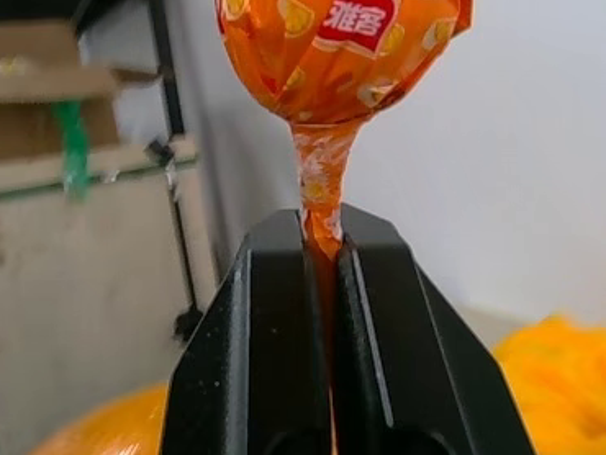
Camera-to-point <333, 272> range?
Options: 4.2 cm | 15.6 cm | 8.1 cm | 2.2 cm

8.1 cm

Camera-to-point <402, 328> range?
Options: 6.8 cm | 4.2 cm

6.8 cm

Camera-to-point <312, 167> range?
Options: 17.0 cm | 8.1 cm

8.1 cm

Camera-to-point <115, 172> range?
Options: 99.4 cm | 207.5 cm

99.4 cm

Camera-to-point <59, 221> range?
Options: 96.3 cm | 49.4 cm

96.3 cm

